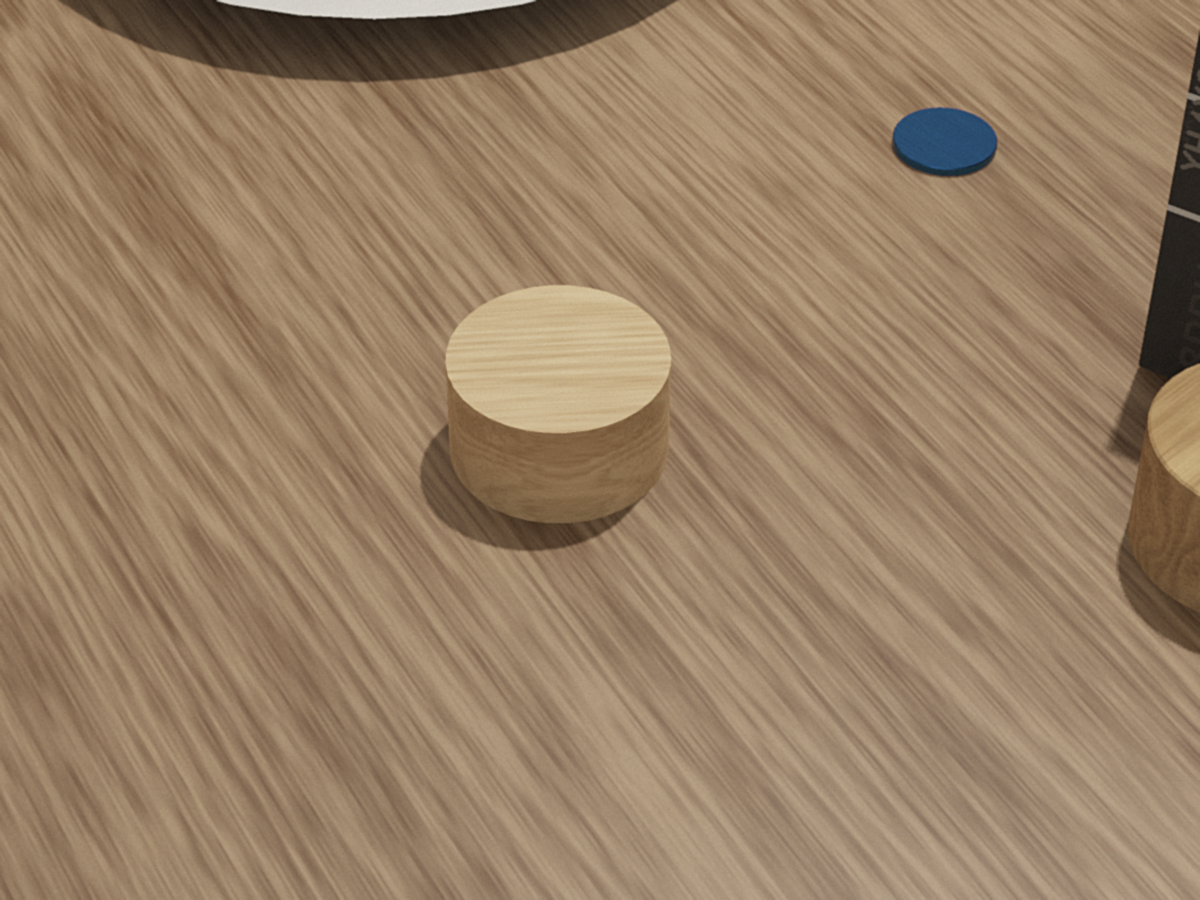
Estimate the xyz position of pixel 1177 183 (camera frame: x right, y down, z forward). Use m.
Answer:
(0.099, -0.046, 0.465)

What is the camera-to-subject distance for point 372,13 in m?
0.554

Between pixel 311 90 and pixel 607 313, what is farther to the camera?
pixel 311 90

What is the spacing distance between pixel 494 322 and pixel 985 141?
0.126m

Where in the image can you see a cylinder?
(558, 403)

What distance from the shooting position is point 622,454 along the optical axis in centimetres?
45.8

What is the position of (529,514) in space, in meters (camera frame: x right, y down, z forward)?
(-0.012, 0.011, 0.464)

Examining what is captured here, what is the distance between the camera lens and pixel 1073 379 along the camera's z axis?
492mm

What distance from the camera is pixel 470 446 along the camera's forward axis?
462mm

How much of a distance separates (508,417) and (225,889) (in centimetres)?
9.5

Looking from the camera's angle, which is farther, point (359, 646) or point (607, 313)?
point (607, 313)

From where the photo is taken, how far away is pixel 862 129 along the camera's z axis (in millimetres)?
549

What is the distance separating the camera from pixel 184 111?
0.553 metres

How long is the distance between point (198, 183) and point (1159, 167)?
0.191 metres

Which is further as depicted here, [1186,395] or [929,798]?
[1186,395]

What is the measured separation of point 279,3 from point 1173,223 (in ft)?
0.637

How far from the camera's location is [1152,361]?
19.35 inches

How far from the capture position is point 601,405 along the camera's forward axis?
1.493ft
